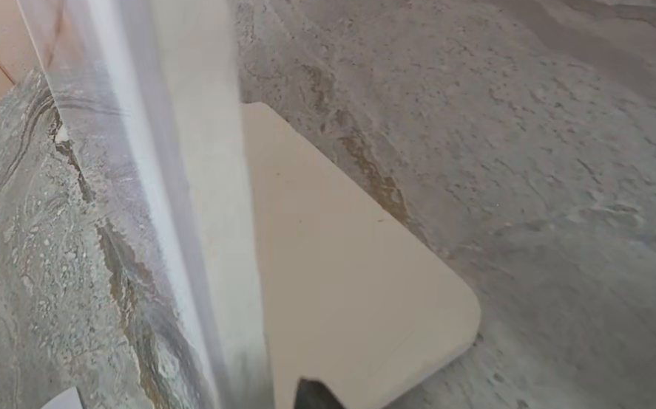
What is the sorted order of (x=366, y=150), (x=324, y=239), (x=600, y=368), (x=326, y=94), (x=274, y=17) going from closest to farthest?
(x=600, y=368), (x=324, y=239), (x=366, y=150), (x=326, y=94), (x=274, y=17)

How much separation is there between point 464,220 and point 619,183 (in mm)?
48

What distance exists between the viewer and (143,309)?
0.225 meters

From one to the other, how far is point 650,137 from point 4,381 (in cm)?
28.2

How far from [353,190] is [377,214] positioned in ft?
0.048

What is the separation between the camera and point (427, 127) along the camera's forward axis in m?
0.244

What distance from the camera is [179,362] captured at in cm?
20.9

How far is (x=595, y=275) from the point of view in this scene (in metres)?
0.202

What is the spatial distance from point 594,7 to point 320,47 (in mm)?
116

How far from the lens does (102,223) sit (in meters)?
0.256

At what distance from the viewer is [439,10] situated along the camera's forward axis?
0.278 meters

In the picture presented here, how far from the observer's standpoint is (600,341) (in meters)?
0.193

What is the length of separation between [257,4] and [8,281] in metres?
0.225

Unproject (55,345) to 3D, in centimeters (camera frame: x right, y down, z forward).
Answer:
(-12.9, 6.7, 22.3)

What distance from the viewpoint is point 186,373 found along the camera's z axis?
0.207m

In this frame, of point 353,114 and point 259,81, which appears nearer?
point 353,114

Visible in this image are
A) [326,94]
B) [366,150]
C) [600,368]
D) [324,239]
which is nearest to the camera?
[600,368]

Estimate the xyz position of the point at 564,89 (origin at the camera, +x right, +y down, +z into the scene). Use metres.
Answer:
(0.089, -0.045, 0.240)

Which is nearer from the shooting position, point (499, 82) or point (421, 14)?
point (499, 82)

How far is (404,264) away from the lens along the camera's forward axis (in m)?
0.209

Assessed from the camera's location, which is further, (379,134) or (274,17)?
(274,17)

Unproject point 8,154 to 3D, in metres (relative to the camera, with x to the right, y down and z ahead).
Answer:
(-0.224, -0.029, 0.307)

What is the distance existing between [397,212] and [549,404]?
73 mm
